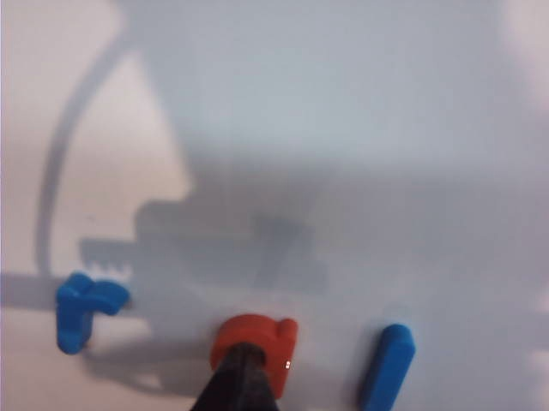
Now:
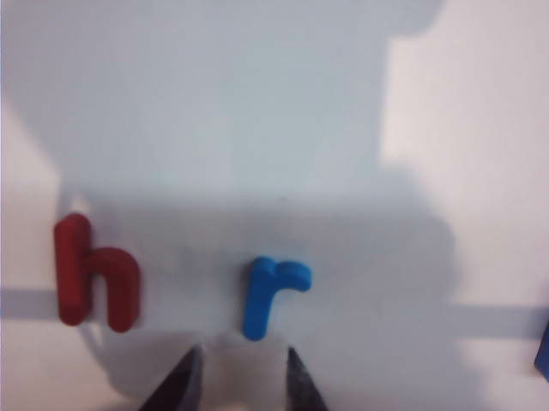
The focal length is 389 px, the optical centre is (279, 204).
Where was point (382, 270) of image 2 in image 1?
[206, 296]
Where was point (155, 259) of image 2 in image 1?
out of view
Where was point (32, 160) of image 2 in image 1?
out of view
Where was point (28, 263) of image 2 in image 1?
out of view
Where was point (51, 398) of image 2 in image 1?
out of view
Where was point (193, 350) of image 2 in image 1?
on the gripper
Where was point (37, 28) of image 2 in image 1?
out of view
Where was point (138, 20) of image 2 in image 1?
out of view
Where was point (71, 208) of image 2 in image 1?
out of view
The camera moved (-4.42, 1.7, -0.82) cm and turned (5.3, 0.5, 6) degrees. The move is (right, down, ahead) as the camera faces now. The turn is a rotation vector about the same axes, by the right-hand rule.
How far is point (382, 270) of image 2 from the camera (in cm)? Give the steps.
Match in image 1: (206, 296)
Lens distortion: small
Without the rotation = (206, 296) rotated by (-5.3, -0.5, -6) degrees = (213, 343)
Disparity in x = 213 − 382 = -169 px
Pixels from centre = 213 − 279 = -66 px
Depth = (focal length × move right − pixels from centre × move ahead) / disparity = (389 × (-4.42) − (-66) × (-0.82)) / (-169) = (-1719.38 − 54.12) / (-169) = -1773.5 / (-169) = 10.5 cm
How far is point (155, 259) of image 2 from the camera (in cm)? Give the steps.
Match in image 1: out of view, so can't triangulate
Depth by eye ≈ 10.8 cm
